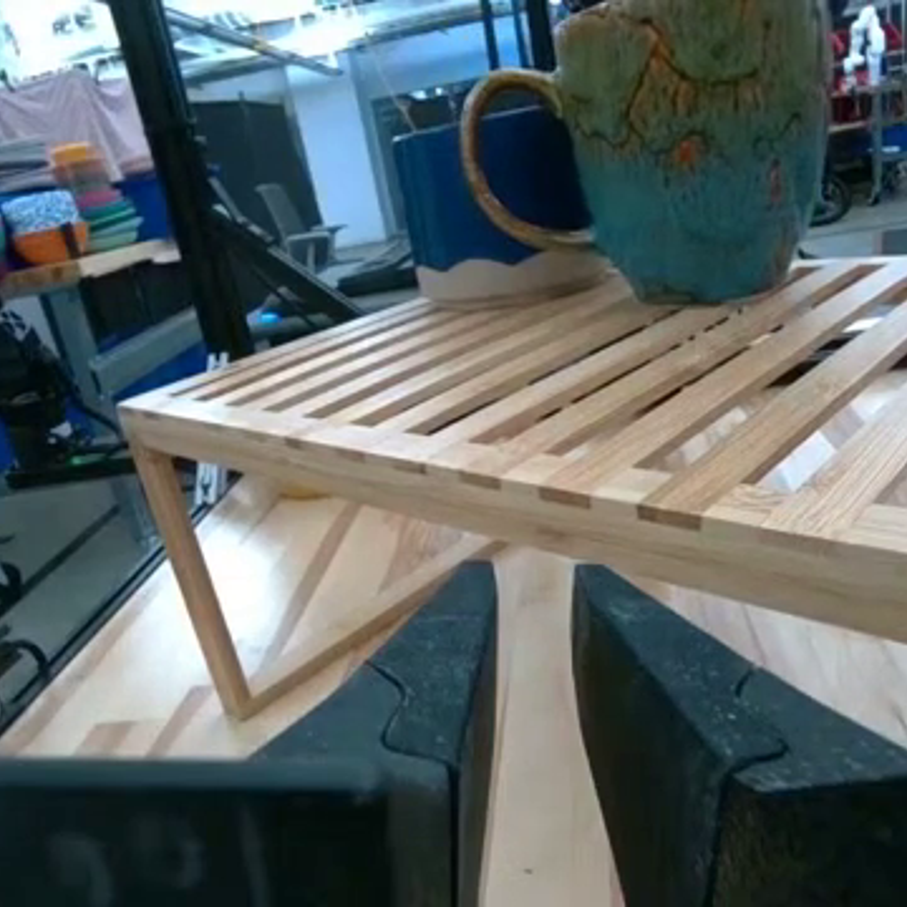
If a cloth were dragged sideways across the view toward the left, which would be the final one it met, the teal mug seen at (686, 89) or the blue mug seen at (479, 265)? the blue mug
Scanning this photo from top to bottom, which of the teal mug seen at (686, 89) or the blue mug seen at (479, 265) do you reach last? the blue mug
